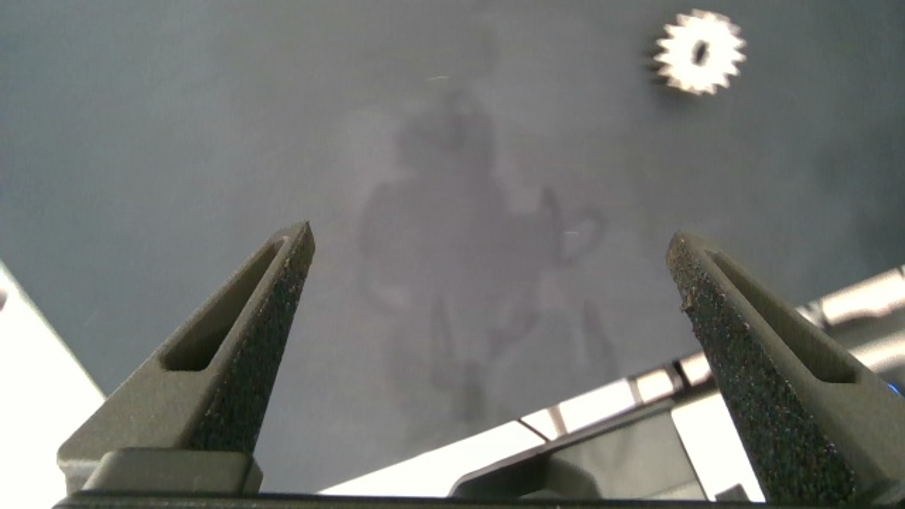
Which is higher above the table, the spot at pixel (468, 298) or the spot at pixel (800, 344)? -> spot at pixel (800, 344)
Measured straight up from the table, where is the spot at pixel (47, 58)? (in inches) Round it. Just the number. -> 0
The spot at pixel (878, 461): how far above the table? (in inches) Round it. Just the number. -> 10
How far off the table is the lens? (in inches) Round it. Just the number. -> 12
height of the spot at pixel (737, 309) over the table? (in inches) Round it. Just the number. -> 8
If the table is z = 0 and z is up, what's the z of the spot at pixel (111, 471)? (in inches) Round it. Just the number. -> 10
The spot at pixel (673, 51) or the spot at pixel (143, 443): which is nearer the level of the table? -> spot at pixel (673, 51)
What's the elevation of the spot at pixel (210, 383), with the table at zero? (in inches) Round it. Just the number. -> 9
